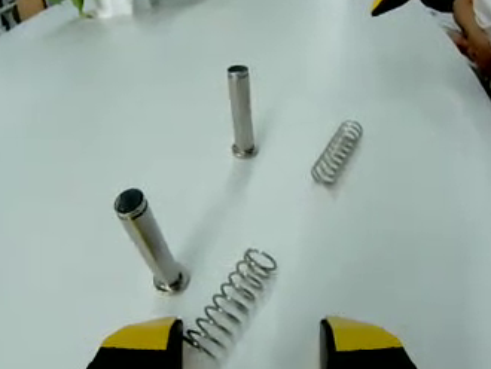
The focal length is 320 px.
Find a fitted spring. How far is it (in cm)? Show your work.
Pixel: (232, 305)
Opposite edges: (218, 291), (249, 315)
Apparent size = sqrt((249 - 218)**2 + (315 - 291)**2) = 39 px
Real size ~ 1.7 cm
Distance = focal length * real size / apparent size = 320 * 1.7 / 39 = 13.9 cm
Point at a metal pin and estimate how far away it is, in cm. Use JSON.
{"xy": [168, 277], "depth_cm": 13.0}
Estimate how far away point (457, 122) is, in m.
0.213
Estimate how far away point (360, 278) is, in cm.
13.4
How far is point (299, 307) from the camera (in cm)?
12.7
